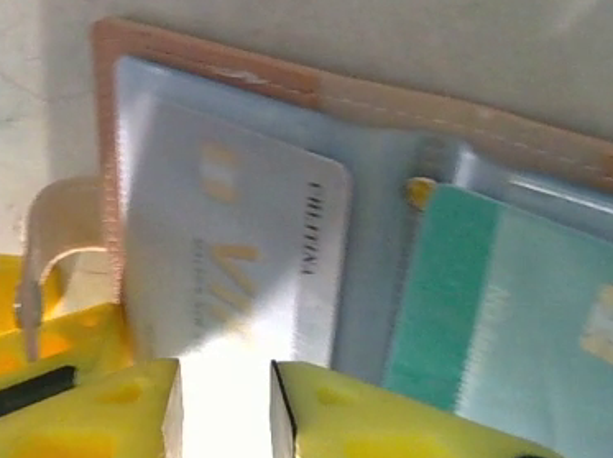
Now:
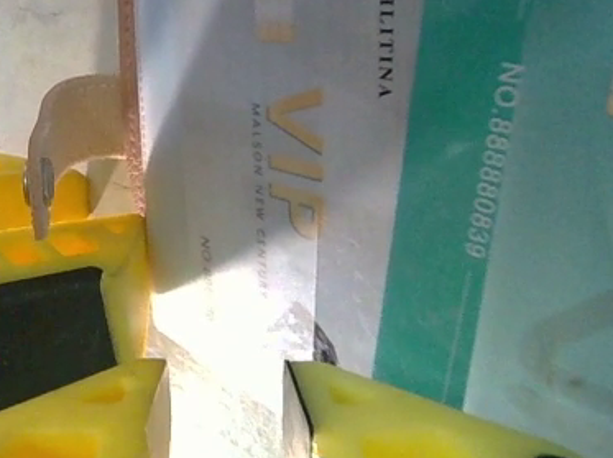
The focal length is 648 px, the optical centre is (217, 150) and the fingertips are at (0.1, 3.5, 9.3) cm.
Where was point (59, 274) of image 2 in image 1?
[37, 379]
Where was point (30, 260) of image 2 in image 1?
[9, 367]
